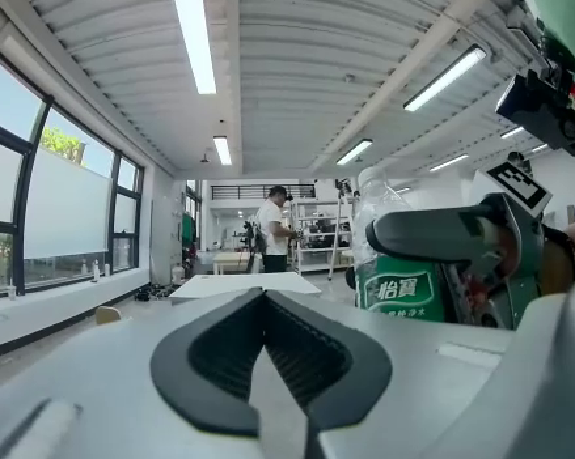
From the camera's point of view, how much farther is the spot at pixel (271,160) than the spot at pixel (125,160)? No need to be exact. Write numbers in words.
One hundred seventy-one centimetres
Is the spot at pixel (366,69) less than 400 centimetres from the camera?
Yes
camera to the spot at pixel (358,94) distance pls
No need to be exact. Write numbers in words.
Two hundred twenty-seven centimetres
